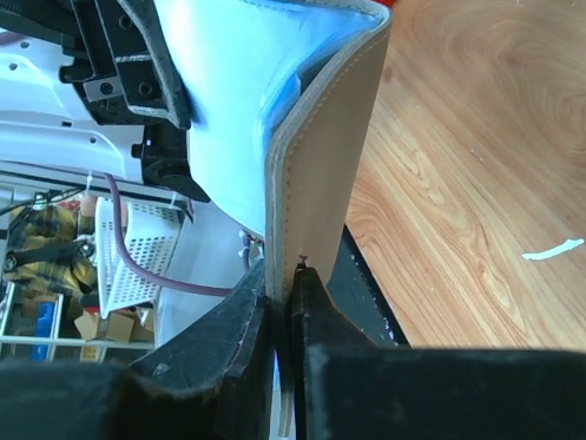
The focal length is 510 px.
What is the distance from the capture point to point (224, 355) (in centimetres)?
8.1

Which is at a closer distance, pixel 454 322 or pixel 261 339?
pixel 261 339

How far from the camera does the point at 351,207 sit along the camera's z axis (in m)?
0.411

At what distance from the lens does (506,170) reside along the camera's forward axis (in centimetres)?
27.1

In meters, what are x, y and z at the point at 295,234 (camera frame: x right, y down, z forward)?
(0.001, 0.003, 0.121)

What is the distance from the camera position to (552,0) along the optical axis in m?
0.260

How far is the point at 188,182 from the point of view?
48.0cm

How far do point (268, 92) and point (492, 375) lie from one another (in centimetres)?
12.6

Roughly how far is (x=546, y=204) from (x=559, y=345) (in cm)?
6.7

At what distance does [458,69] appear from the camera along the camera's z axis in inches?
12.62

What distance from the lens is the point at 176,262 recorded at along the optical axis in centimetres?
94.7

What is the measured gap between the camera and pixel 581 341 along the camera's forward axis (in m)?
0.218

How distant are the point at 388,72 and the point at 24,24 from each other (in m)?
0.253

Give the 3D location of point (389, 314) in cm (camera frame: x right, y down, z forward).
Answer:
(6.7, 6.5, 34.7)

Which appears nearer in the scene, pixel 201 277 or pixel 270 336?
pixel 270 336

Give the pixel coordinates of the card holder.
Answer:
(321, 166)

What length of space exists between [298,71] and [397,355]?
0.382 ft

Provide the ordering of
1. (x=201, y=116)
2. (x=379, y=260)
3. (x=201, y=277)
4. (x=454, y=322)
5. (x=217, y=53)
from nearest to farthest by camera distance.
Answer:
1. (x=217, y=53)
2. (x=201, y=116)
3. (x=454, y=322)
4. (x=379, y=260)
5. (x=201, y=277)
